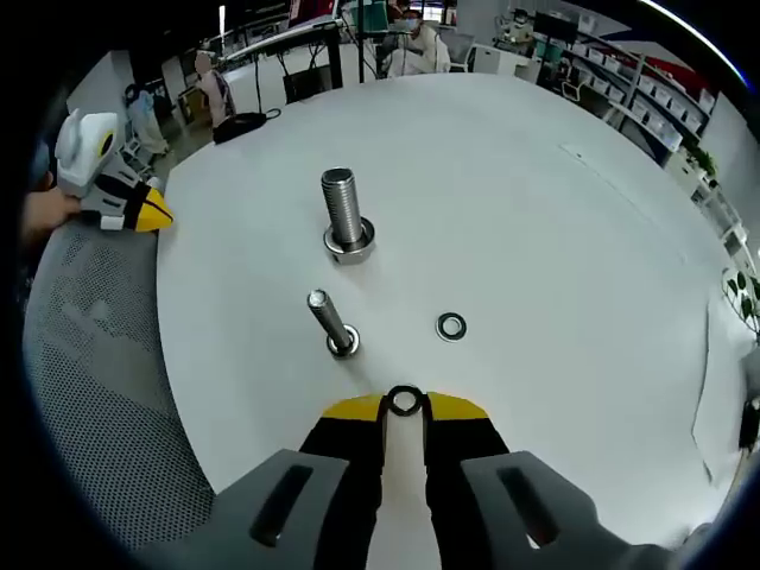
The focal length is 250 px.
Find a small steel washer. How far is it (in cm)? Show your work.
Pixel: (444, 317)
Edge pixels: (436, 327), (466, 327)
Apparent size = 466 − 436 = 30 px
True size ≈ 2.0 cm
Distance from the camera = focal length × true size ÷ apparent size = 250 × 2.0 ÷ 30 = 16.7 cm
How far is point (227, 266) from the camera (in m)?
0.184
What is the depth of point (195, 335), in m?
0.151
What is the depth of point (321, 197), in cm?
22.3
